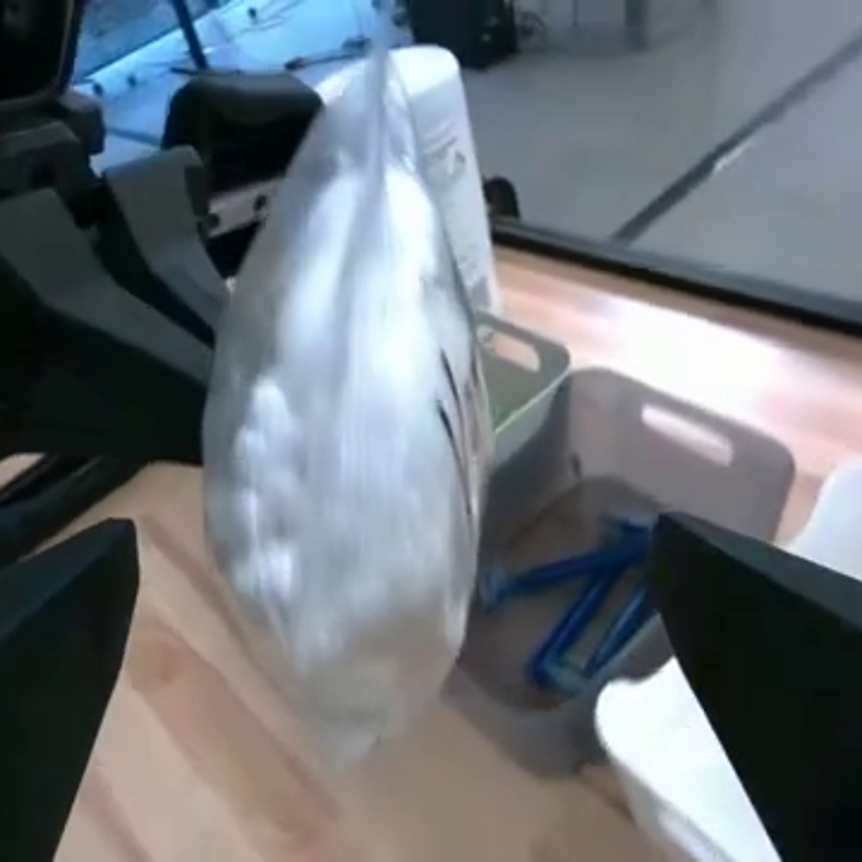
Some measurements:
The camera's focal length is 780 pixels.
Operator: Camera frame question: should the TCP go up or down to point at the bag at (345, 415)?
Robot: Up
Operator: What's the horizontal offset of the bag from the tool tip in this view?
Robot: Left 0.9 centimetres
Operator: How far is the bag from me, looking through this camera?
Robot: ~10.7 centimetres
